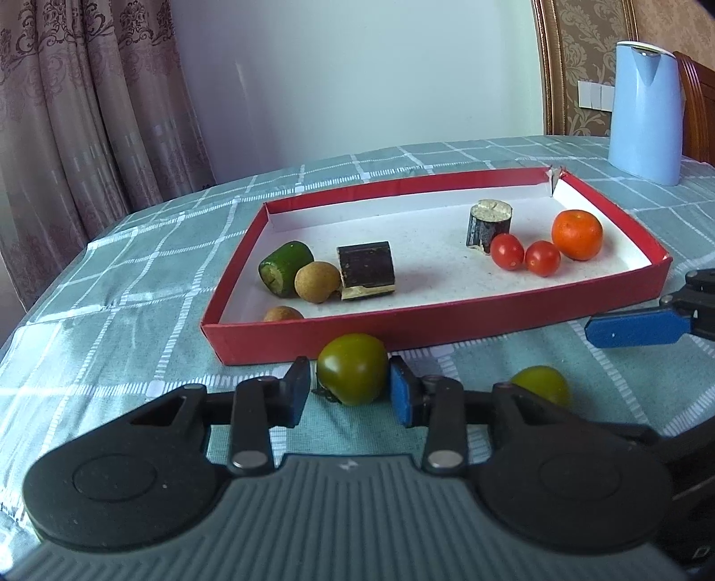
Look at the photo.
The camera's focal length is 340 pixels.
Input: Let's figure out how wide the small brown fruit at (x=318, y=279) is.
[1] 30mm [2] 17mm
Output: [1]
Input: Please tell me the depth of the green tomato at (x=351, y=368) as seen from the camera.
[1] 143mm [2] 62mm [3] 219mm [4] 94mm
Output: [1]
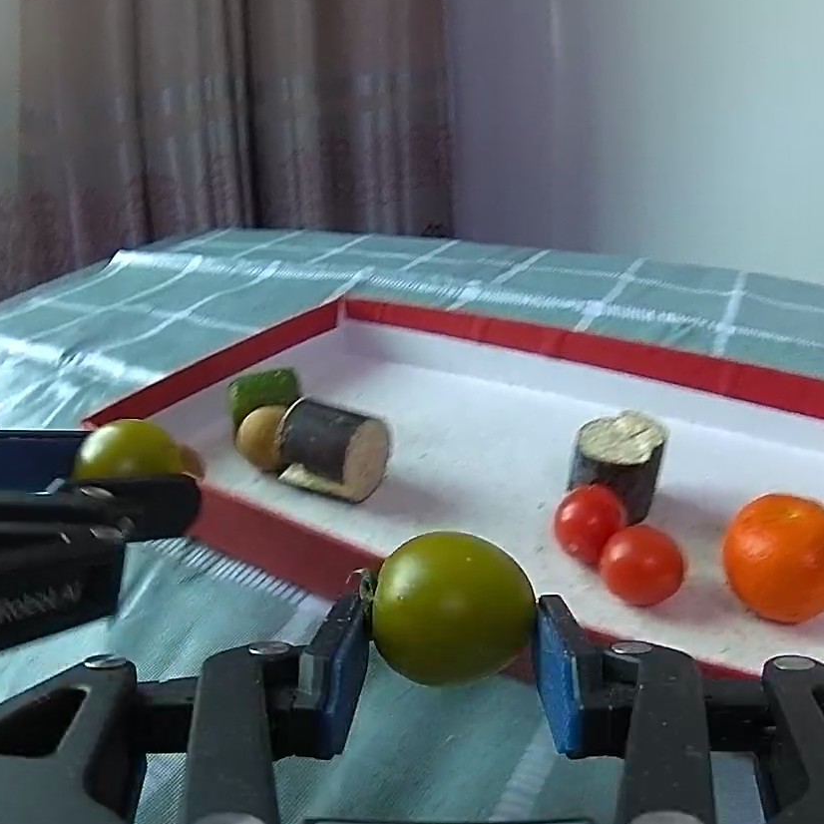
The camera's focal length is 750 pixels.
Input: Let's figure out how wide the red tomato at (x=642, y=564) is.
[1] 27mm [2] 58mm [3] 127mm [4] 12mm
Output: [1]
Input: Please tell me the depth of the green tomato at (x=454, y=605) as seen from the camera.
[1] 227mm [2] 131mm [3] 75mm [4] 43mm
Output: [2]
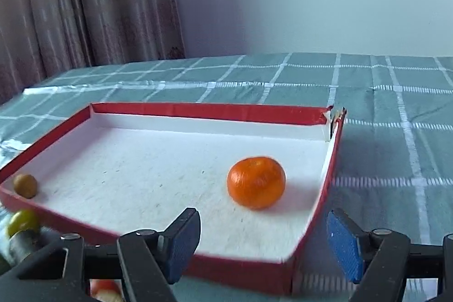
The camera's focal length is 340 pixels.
Input: Let's figure out how wide the orange at (x=256, y=180) is.
[1] 44mm [2] 28mm
Output: [1]
Input: Please tell me the depth of the shallow red-walled box as seen from the camera.
[1] 481mm [2] 696mm [3] 332mm
Output: [3]
